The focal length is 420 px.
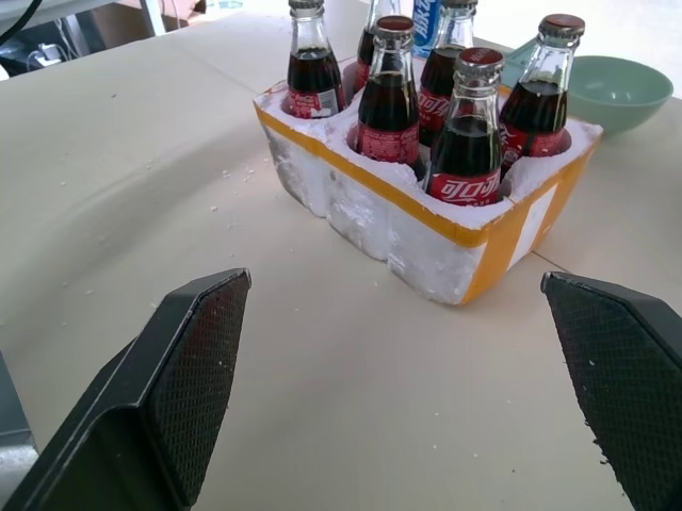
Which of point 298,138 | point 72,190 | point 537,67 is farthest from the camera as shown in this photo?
point 72,190

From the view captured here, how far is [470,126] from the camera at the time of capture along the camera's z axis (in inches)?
10.25

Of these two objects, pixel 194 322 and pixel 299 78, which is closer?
pixel 194 322

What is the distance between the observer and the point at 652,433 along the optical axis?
6.5 centimetres

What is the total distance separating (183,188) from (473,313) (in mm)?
333

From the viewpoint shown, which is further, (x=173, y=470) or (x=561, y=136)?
(x=561, y=136)

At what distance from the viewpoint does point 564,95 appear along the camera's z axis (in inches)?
11.49

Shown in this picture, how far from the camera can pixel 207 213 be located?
1.451 ft

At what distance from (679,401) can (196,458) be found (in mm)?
75

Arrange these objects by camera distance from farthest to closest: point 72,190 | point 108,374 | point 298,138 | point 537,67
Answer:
point 72,190 → point 298,138 → point 537,67 → point 108,374

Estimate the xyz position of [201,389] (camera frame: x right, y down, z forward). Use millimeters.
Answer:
(-23, 24, 73)

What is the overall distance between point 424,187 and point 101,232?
32.9 cm

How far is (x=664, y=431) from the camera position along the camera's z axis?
0.207 ft

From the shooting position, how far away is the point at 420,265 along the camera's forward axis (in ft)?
1.036

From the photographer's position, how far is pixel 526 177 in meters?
0.293

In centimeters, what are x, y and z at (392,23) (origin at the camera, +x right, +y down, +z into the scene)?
(3.9, -15.7, 28.5)

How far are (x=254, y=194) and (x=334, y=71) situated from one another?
161 millimetres

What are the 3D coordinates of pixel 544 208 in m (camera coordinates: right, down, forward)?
(0.159, -0.035, 0.318)

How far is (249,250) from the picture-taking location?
1.320 ft

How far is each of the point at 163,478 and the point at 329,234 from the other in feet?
1.142

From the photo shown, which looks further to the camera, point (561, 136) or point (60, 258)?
point (60, 258)

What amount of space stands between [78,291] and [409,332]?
294mm

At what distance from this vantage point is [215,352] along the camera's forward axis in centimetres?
7.9
